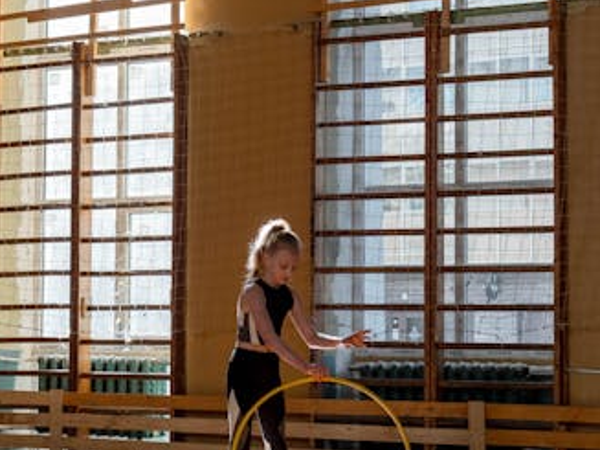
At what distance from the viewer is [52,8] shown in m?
10.2

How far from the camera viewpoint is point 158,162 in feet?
32.3

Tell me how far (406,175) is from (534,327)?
4.52 ft

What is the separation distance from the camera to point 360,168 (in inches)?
364

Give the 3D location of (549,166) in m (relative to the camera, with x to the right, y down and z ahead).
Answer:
(1.67, -0.39, 8.72)

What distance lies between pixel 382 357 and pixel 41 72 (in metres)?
3.71

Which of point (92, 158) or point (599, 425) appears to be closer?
point (599, 425)

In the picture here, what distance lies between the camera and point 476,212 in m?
8.85

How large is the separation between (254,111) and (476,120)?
5.49ft

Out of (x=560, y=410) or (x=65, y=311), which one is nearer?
(x=560, y=410)

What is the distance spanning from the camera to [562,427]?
27.7 ft

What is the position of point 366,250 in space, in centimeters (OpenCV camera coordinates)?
(47, 18, 913)

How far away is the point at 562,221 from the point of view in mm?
8604

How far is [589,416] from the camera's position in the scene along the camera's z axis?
8264mm

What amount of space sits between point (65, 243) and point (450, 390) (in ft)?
11.0

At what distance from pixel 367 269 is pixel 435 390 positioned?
96 centimetres

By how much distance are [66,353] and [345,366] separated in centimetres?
239

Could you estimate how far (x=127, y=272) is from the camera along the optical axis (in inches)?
376

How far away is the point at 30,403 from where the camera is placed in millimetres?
9771

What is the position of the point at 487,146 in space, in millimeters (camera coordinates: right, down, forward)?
(1276, -538, 8871)

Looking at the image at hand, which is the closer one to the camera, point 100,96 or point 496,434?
point 496,434
